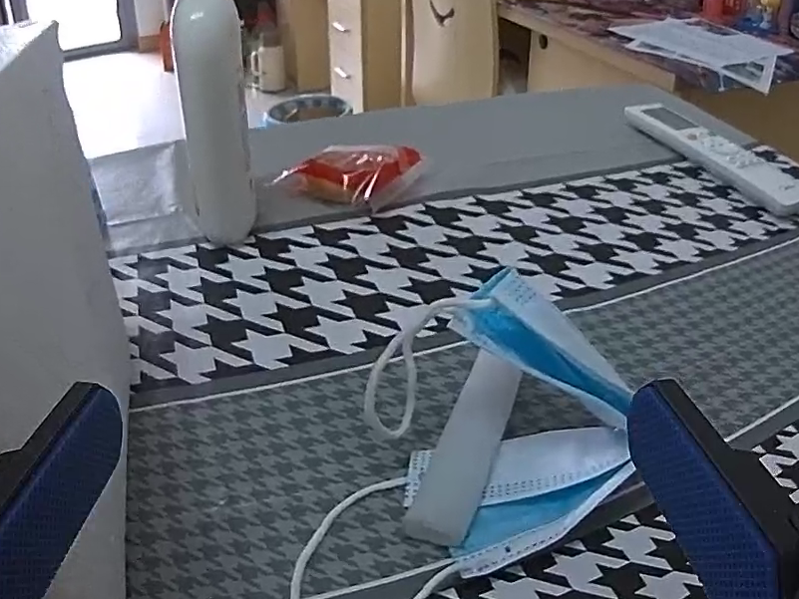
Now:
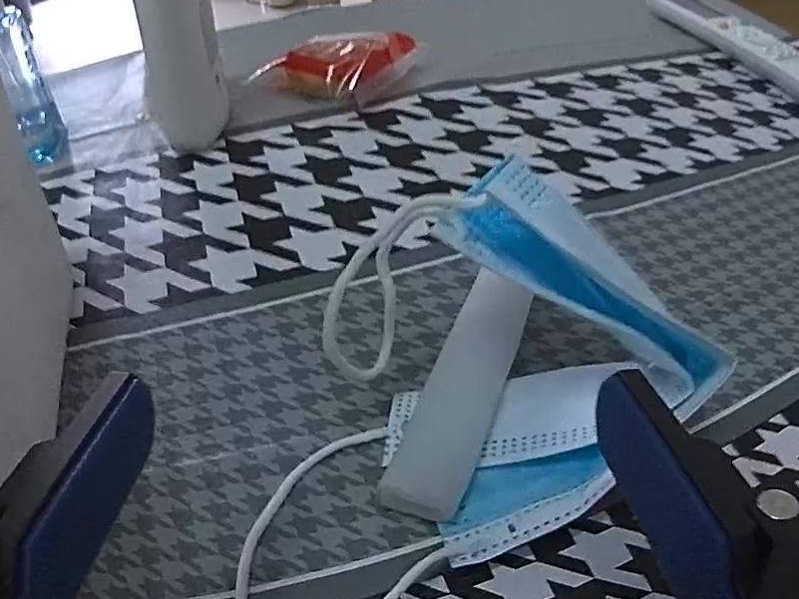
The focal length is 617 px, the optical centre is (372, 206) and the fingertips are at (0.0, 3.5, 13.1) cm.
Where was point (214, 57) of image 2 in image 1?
[249, 165]
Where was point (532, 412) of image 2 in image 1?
[521, 464]
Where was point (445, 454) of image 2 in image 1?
[454, 496]
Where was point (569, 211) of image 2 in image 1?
[551, 309]
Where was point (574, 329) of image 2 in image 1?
[553, 402]
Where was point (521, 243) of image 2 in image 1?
[514, 335]
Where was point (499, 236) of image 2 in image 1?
[497, 330]
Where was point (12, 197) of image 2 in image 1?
[97, 282]
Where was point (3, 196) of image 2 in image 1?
[92, 280]
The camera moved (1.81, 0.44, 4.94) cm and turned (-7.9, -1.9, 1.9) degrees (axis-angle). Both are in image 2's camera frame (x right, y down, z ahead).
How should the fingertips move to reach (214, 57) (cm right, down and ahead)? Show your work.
Same point in image 1: (249, 165)
Lens distortion: too large to triangulate
Estimated depth ≈ 29.0 cm
Right of the camera ≈ -7.7 cm
Down from the camera ≈ -7.4 cm
Offset = (right, down, depth) - fingertips = (-7.7, -7.4, 29.0) - (0.0, 3.5, 13.1) = (-7.7, -10.9, 15.9) cm
If I closed now, would that point be between the fingertips? no
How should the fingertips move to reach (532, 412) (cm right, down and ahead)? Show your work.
Same point in image 1: (521, 464)
Lens distortion: too large to triangulate
Estimated depth ≈ 16.5 cm
Right of the camera ≈ 4.6 cm
Down from the camera ≈ 5.9 cm
Offset = (right, down, depth) - fingertips = (4.6, 5.9, 16.5) - (0.0, 3.5, 13.1) = (4.6, 2.4, 3.4) cm
If I closed now, would that point be between the fingertips? no
